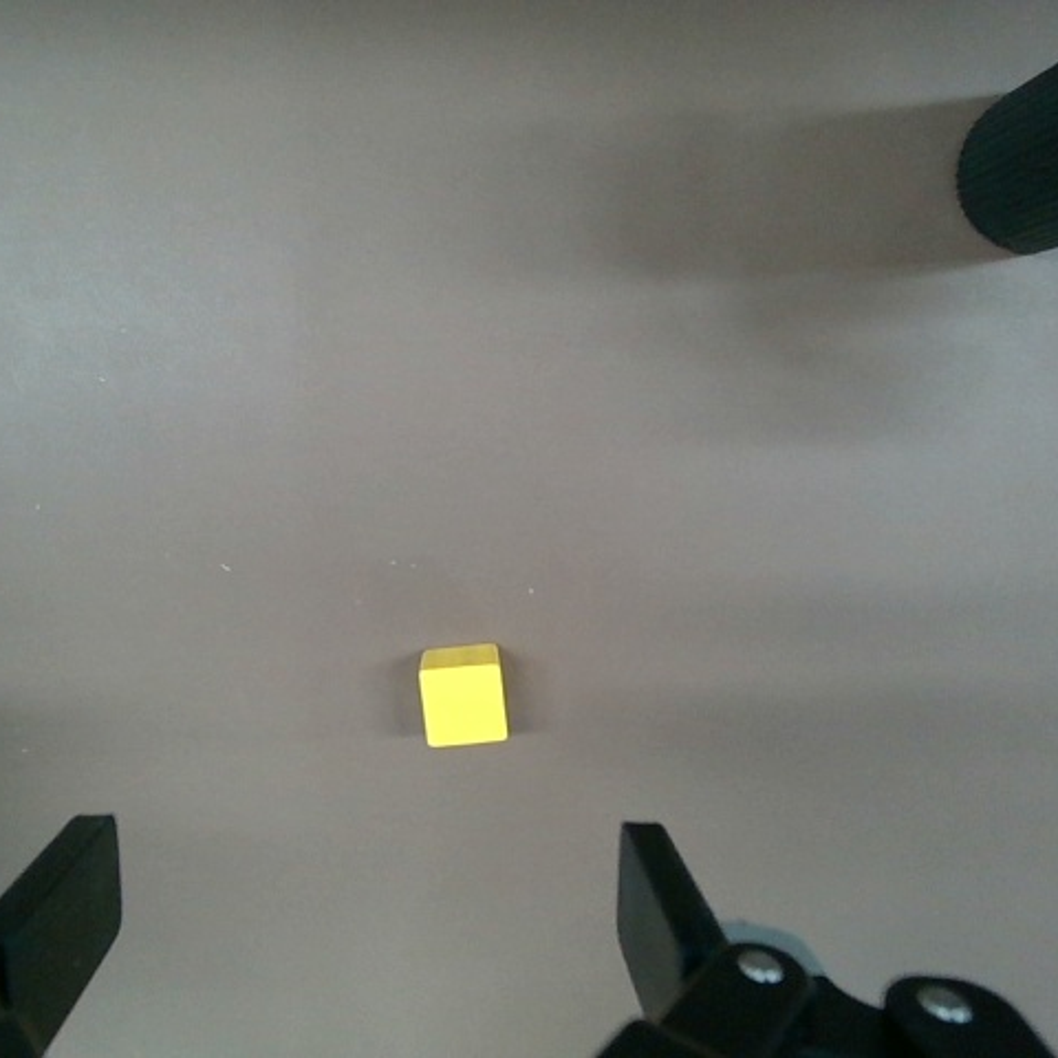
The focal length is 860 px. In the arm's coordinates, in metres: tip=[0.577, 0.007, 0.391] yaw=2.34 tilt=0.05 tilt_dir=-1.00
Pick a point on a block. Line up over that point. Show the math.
Block: pixel (463, 699)
Where the gripper would land: (442, 560)
Error right in the image ~ 0.013 m
Error up in the image ~ -0.078 m
Image right, in the arm's axes = (cos(yaw), sin(yaw)) = (cos(2.34), sin(2.34)) = (-0.696, 0.718)
Image up, in the arm's axes = (-sin(yaw), cos(yaw)) = (-0.718, -0.696)
Move = error right * image right + error up * image up = 0.013 * (-0.696, 0.718) + (-0.078) * (-0.718, -0.696) = (0.047, 0.064) m
Goal = tip + move = (0.577, 0.007) + (0.047, 0.064) = (0.624, 0.071) m
Length of the move = sqrt(0.047**2 + 0.064**2) = 0.079 m
Already lined up (within 0.02 m)? 0.079 >= 0.02, so no
